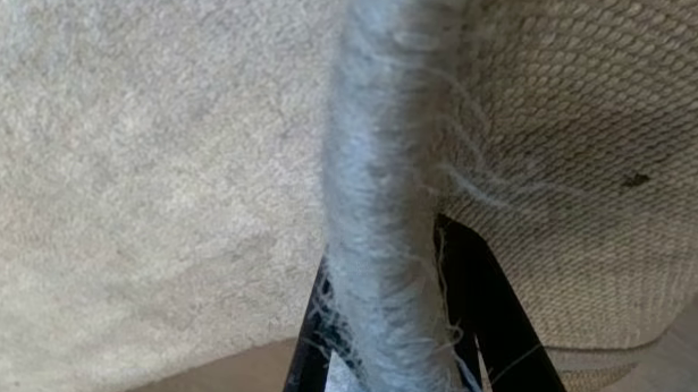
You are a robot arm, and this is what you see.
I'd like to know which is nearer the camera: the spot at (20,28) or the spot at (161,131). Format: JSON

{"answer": "spot at (20,28)"}

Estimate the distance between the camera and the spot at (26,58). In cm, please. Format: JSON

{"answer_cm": 30.7}

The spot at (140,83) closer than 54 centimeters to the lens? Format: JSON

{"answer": true}

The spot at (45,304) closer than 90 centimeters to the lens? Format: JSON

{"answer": true}

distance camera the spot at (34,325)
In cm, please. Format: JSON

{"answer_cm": 54.1}

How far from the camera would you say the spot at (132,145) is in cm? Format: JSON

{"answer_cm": 35.2}

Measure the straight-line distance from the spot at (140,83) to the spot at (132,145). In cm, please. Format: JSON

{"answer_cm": 4.5}

